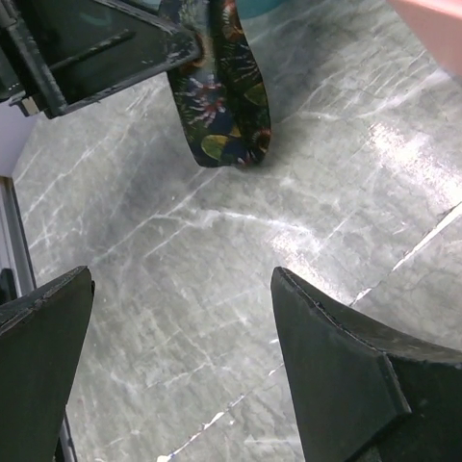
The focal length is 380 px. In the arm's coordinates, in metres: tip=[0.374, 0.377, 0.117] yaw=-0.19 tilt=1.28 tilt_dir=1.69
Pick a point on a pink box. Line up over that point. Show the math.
Pink box: pixel (454, 29)
Where the gripper would land: (308, 295)
Error right in the image ~ 0.098 m
Error up in the image ~ 0.072 m
Image right, in the arm's axes = (cos(yaw), sin(yaw)) = (cos(-0.19), sin(-0.19)) = (0.982, -0.189)
Image up, in the arm's axes = (-sin(yaw), cos(yaw)) = (0.189, 0.982)
Move = error right * image right + error up * image up = 0.098 * (0.982, -0.189) + 0.072 * (0.189, 0.982) = (0.110, 0.052) m
Goal = tip + move = (0.374, 0.377) + (0.110, 0.052) = (0.484, 0.429) m
Distance to move = sqrt(0.110**2 + 0.052**2) = 0.122 m
Lined up before the move (within 0.02 m)? 0.122 >= 0.02, so no
